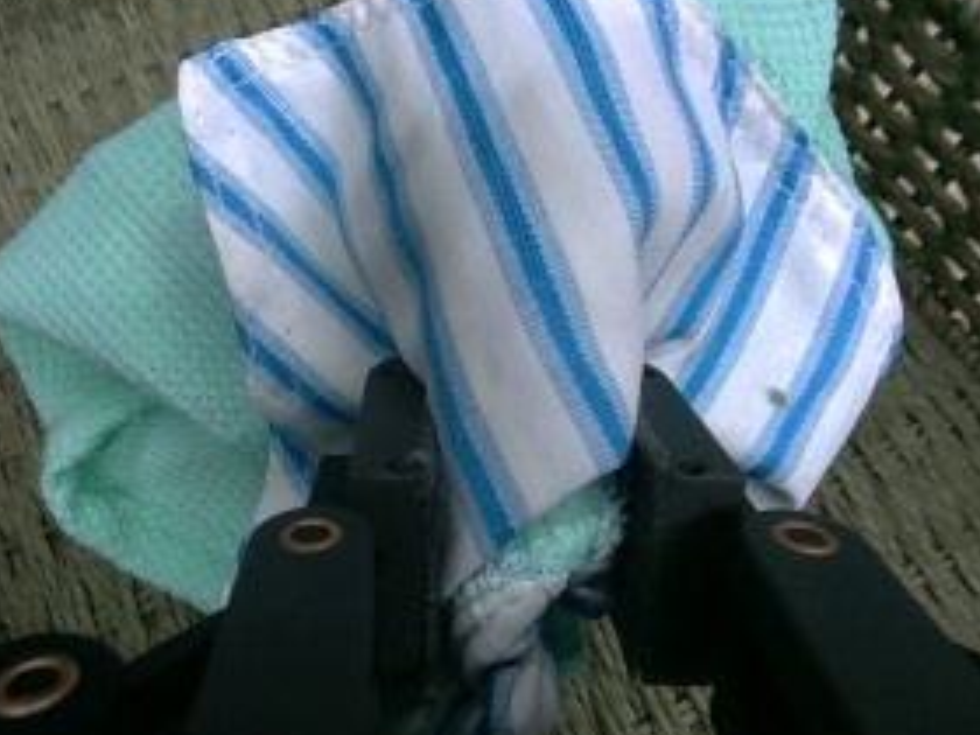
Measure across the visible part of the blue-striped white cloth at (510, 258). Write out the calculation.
Physical size ≈ 8.6 cm
Edges: (239, 333), (830, 172)
Size in the image = √((830 − 239)² + (333 − 172)²) = 613 px
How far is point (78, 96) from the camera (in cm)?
23.5
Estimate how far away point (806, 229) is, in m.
0.107
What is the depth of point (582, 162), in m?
0.083
